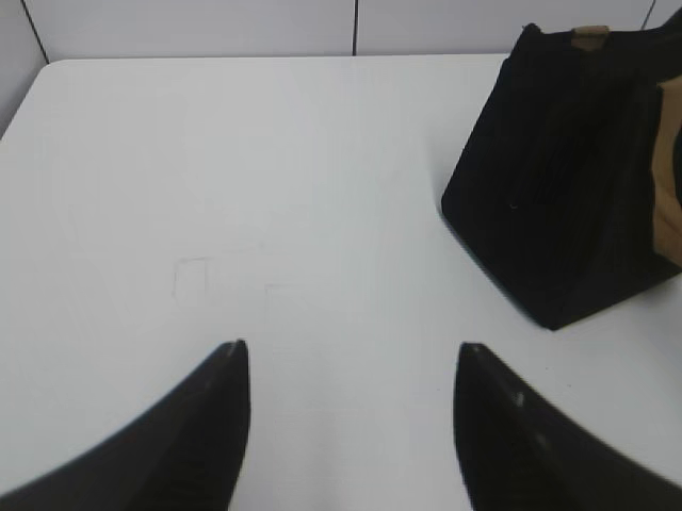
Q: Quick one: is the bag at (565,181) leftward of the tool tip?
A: No
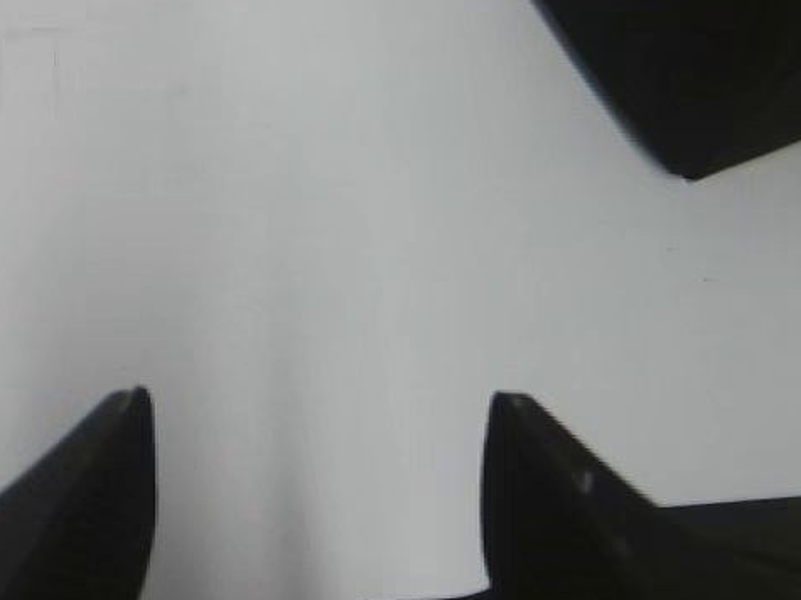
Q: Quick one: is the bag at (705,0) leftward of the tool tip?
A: No
